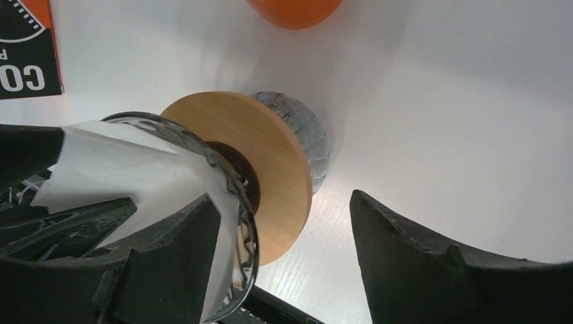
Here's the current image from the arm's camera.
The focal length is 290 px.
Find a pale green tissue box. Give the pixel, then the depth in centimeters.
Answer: I can't answer that: there isn't a pale green tissue box in the photo.
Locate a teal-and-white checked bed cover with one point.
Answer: I can't see the teal-and-white checked bed cover here.
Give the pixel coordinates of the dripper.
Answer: (257, 134)
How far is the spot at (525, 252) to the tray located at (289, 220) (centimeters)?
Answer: I don't see any tray in this image.
